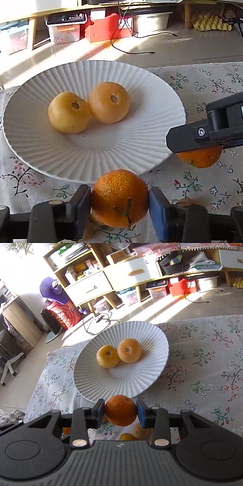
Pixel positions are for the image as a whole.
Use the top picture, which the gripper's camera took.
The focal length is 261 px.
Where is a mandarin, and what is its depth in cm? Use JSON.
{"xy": [119, 197], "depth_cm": 13.4}
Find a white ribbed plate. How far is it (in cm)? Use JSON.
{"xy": [71, 155], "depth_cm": 26.7}
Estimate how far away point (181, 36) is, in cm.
128.3
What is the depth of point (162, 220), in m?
0.102
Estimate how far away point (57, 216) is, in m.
0.098
